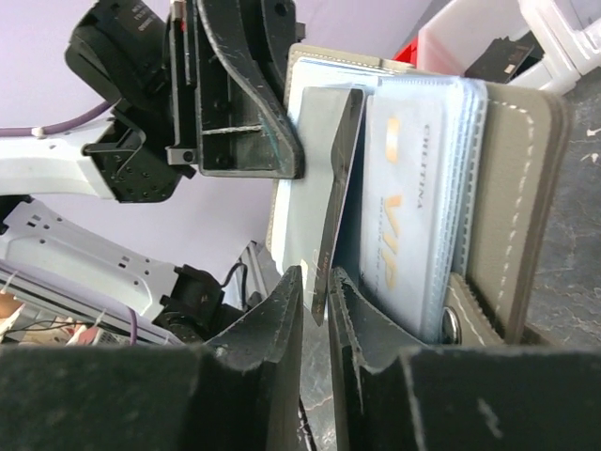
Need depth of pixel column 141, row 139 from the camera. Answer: around 32.5 centimetres
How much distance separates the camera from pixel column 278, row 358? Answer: around 7.1 centimetres
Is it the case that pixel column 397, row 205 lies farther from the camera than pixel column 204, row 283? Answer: no
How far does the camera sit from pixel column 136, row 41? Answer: around 27.4 centimetres
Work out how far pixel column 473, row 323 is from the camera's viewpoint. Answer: around 8.8 centimetres
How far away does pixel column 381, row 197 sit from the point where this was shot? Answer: around 12.7 centimetres
